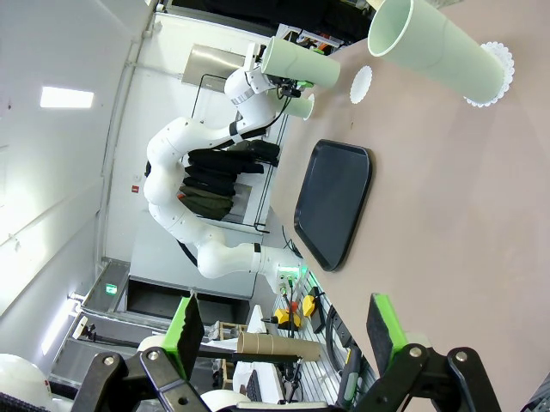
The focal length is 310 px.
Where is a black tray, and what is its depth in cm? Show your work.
Position in the image: (339, 175)
Opposite edges: (314, 257), (347, 145)
Size in pixels = sqrt((347 - 314)**2 + (257 - 145)**2) = 117 px
Real size ~ 26.4 cm
Depth = focal length * real size / size in pixels = 310 * 26.4 / 117 = 69.9 cm
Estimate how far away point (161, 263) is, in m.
4.496
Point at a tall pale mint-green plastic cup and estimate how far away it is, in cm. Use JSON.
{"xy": [411, 34], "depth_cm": 24.1}
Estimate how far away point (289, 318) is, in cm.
107.6
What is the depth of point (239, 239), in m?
4.679
